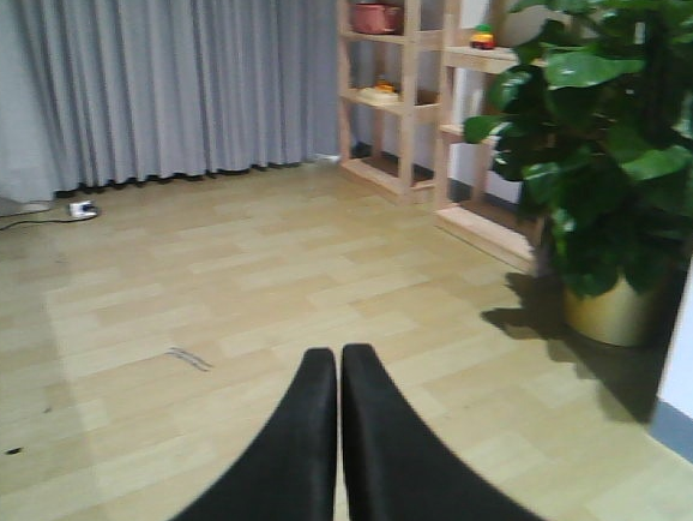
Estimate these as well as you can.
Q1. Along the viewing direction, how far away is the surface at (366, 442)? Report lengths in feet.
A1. I'd estimate 0.3 ft.

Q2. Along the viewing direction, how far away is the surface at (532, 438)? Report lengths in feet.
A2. I'd estimate 5.0 ft.

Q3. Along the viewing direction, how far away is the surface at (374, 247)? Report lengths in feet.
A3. I'd estimate 8.4 ft.

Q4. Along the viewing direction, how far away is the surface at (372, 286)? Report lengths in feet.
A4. I'd estimate 7.3 ft.

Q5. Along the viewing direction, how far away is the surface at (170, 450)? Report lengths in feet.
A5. I'd estimate 4.7 ft.

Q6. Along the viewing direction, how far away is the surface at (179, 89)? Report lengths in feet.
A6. I'd estimate 10.3 ft.

